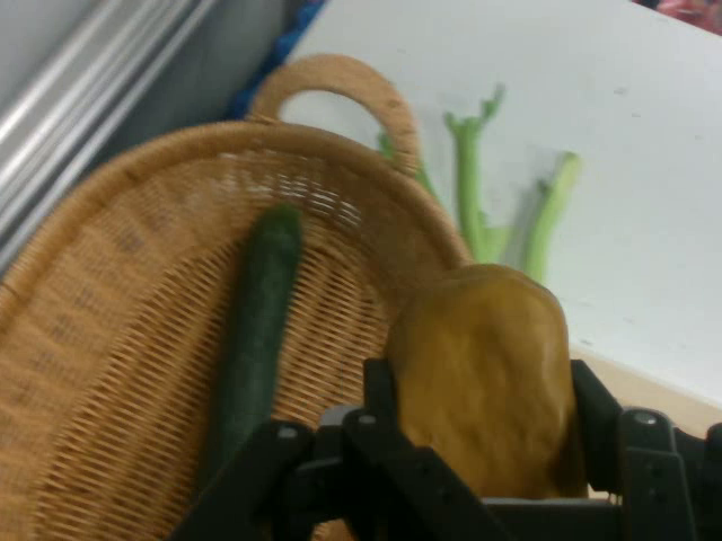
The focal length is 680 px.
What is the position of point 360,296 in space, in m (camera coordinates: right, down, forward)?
(-0.001, 0.018, 0.452)

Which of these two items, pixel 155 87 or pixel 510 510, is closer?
pixel 510 510

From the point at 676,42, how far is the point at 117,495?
53.3 centimetres

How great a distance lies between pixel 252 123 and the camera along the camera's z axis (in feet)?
1.361

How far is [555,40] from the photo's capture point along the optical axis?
0.557 meters

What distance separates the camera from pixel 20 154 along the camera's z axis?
0.573m

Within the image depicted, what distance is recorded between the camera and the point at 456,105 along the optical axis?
0.530 meters

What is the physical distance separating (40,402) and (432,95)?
350 mm

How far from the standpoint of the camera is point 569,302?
473 millimetres

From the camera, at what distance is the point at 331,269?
0.458 meters

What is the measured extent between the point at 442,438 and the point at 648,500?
58mm

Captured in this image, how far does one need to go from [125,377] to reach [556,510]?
1.202 ft

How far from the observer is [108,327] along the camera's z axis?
437mm

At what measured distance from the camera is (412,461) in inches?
4.32

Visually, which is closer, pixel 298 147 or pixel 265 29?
pixel 298 147

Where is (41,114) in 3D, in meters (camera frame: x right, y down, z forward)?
(-0.273, -0.133, 0.587)

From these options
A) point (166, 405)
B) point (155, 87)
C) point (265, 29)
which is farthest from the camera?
point (265, 29)

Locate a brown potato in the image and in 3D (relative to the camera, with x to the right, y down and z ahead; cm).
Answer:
(484,382), at (2.8, 2.6, 15.6)
